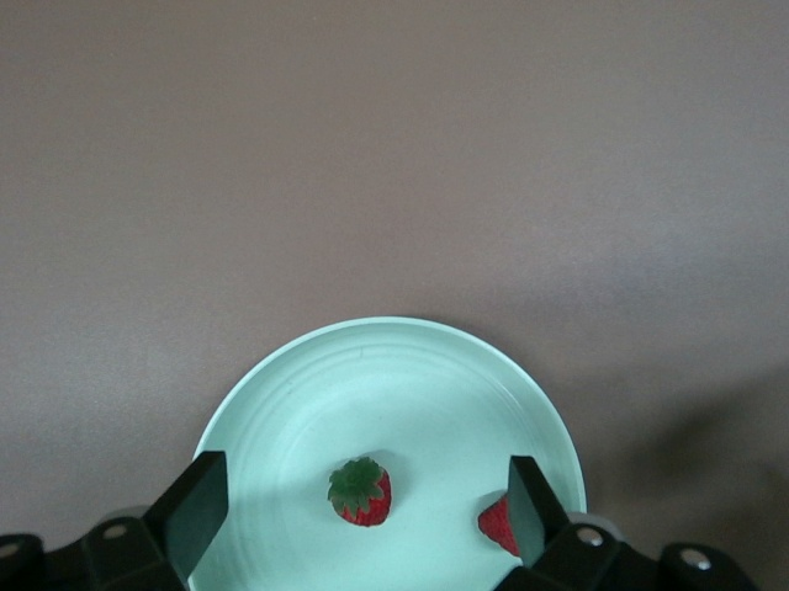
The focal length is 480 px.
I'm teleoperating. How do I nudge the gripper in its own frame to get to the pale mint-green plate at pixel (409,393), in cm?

Right 1.6 cm, up 0.4 cm and forward 9.5 cm

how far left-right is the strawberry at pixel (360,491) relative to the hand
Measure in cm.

Left 0.8 cm

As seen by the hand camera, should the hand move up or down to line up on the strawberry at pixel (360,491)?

Down

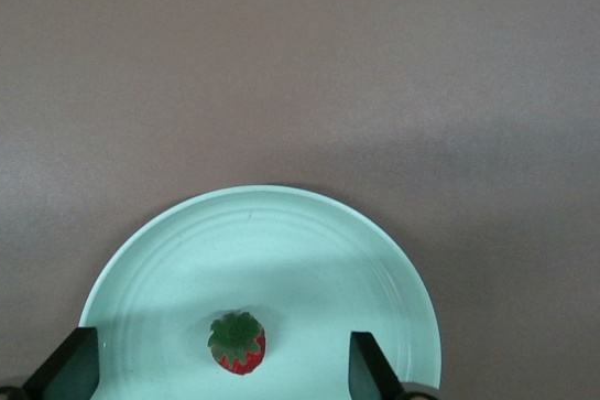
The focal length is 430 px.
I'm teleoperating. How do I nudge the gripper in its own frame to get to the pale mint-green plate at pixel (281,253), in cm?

Right 2.8 cm, up 2.0 cm and forward 8.6 cm

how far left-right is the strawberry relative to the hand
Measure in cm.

Right 0.3 cm

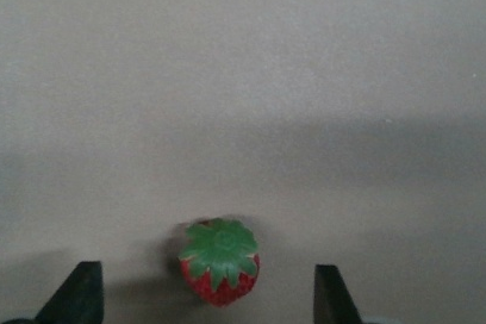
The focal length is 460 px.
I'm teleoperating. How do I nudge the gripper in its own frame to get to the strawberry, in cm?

Right 0.3 cm, up 1.1 cm and forward 0.9 cm

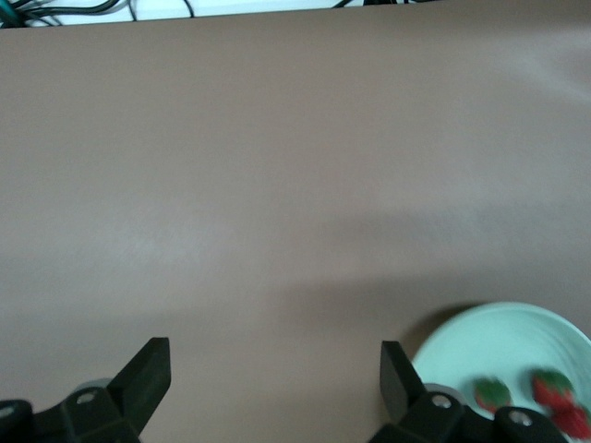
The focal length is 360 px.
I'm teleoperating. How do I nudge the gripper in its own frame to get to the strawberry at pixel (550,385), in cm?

Right 24.1 cm, down 9.8 cm and forward 15.3 cm

